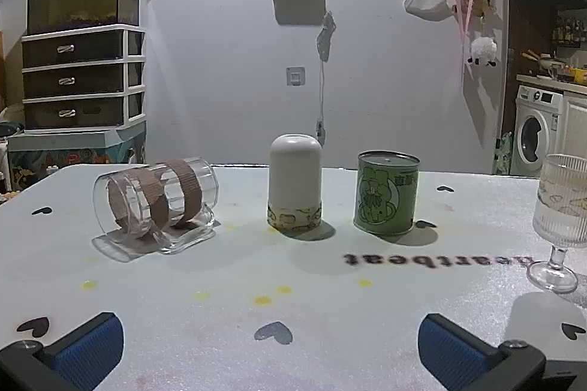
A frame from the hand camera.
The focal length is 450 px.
Where, left or right, would the ribbed goblet be in a top-bottom flipped copy of the picture? Return JSON.
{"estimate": "right"}

In standard pixel coordinates, does the ribbed goblet have a larger x-coordinate than the white cup? Return JSON.
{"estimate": "yes"}

If my eyes are on the white cup and I'm where the camera is, should I glance right or left to spot the fish tank? Return JSON.
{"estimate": "left"}

To make the ribbed goblet as far from the camera as the fish tank, which way would the ribbed goblet need to move, away from the camera or toward the camera? Return JSON.
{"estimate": "away from the camera"}

